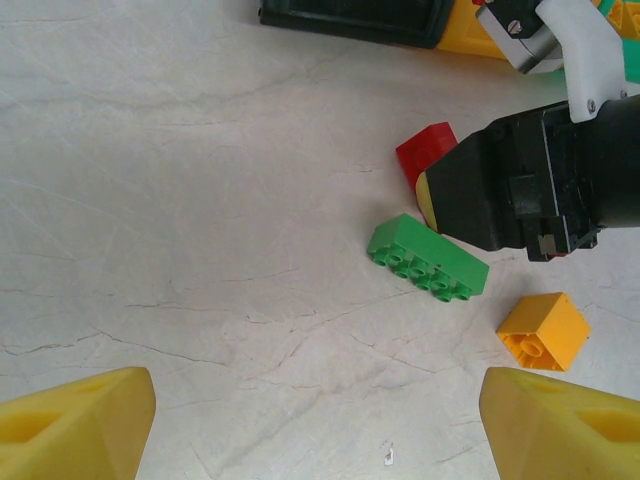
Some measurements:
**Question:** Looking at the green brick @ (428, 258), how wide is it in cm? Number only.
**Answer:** 3.3

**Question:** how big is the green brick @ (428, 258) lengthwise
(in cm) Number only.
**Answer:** 7.1

